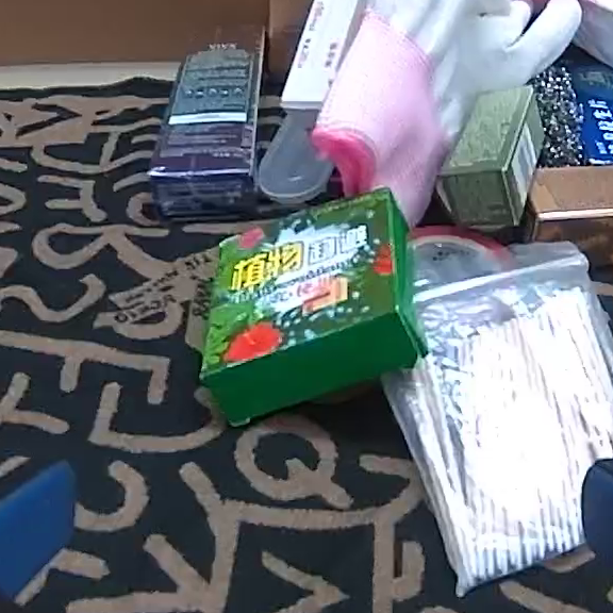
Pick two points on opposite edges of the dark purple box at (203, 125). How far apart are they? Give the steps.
Physical span ≈ 3.8 cm
Endpoints: (162, 125), (256, 125)
Apparent span = 256 - 162 = 94 px
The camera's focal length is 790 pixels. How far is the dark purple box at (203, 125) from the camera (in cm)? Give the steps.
Distance from the camera = focal length · physical span / apparent span = 790 · 3.8 / 94 = 31.9 cm
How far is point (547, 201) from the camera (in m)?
0.27
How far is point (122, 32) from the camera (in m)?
0.42
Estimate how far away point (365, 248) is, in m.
0.23
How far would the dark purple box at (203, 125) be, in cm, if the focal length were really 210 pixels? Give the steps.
Distance from the camera = focal length · physical span / apparent span = 210 · 3.8 / 94 = 8.5 cm
